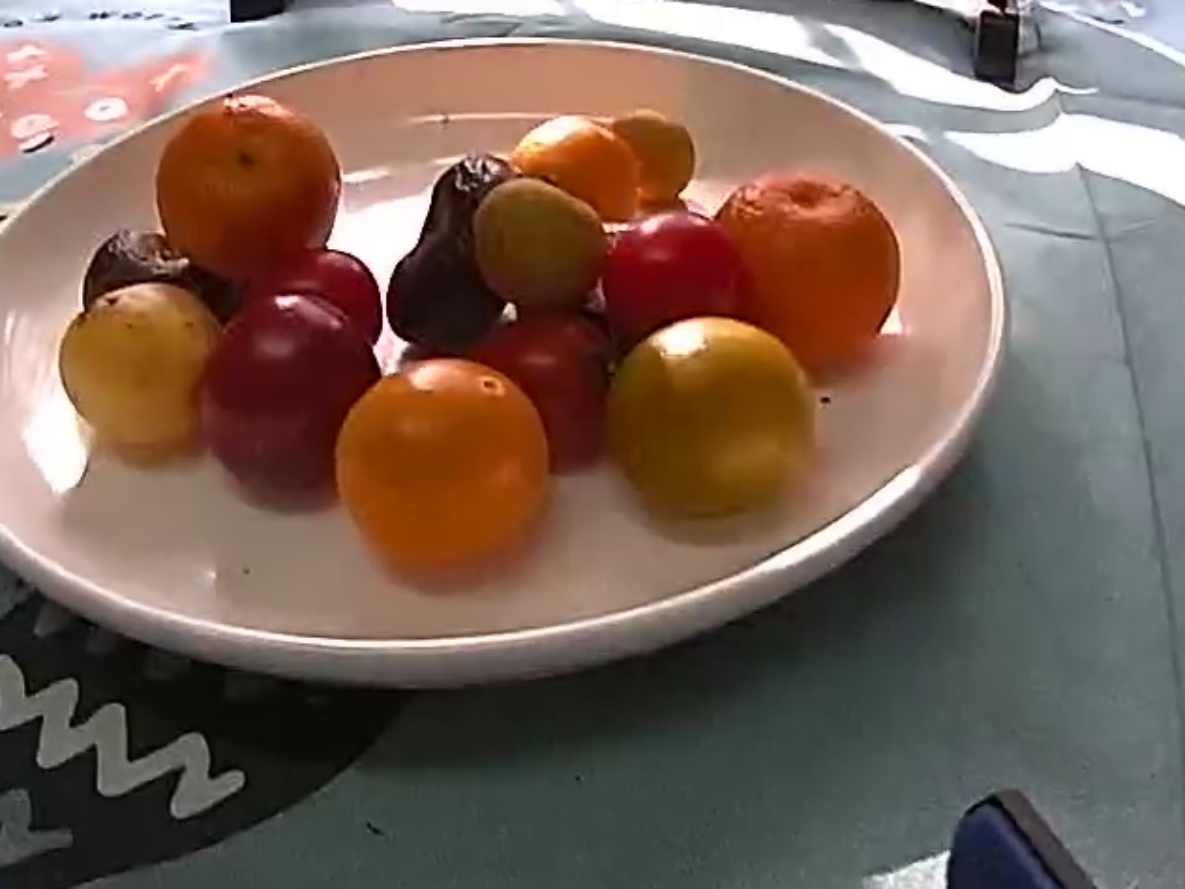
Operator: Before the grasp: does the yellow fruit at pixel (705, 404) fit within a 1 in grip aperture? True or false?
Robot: False.
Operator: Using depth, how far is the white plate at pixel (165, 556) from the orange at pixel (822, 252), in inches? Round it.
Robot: 6 in.
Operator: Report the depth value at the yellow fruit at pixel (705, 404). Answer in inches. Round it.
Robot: 8 in.
